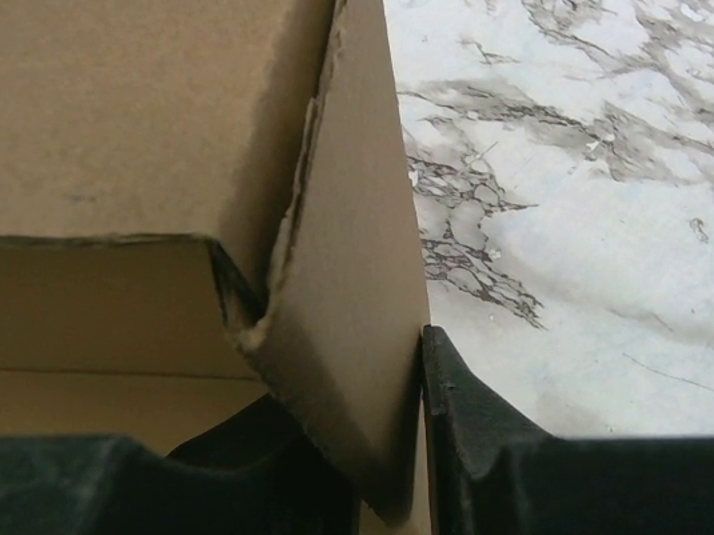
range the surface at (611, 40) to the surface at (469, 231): 13.9 cm
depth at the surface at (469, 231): 25.2 cm
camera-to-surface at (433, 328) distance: 14.2 cm
